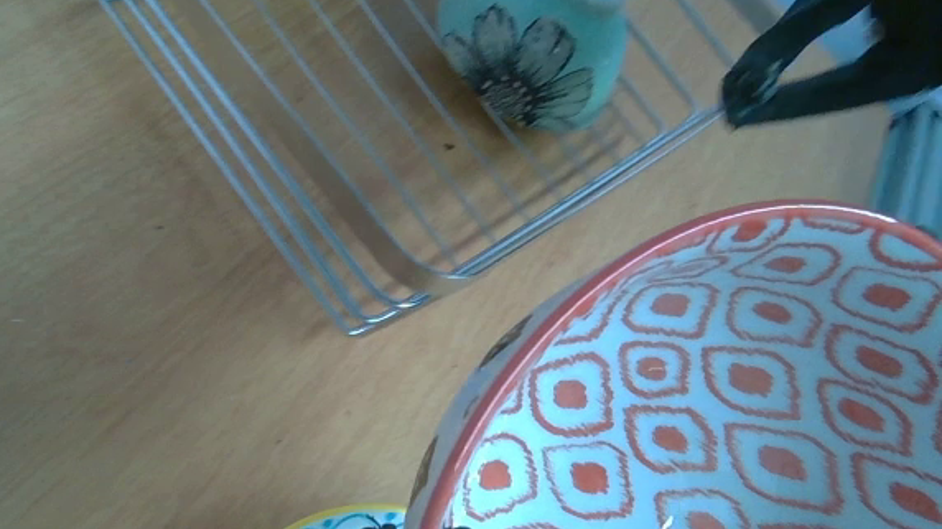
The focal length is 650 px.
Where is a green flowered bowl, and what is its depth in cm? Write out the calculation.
Pixel: (531, 27)
Opposite edges: (440, 37), (624, 37)
Size in the image = 624 − 440 = 184 px
Physical size ≈ 10.1 cm
Distance = focal length × physical size / size in the image = 650 × 10.1 / 184 = 35.7 cm
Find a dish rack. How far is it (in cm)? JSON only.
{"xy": [300, 61], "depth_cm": 35.7}
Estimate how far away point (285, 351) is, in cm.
29.2
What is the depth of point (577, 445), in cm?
12.4
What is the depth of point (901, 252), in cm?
9.8
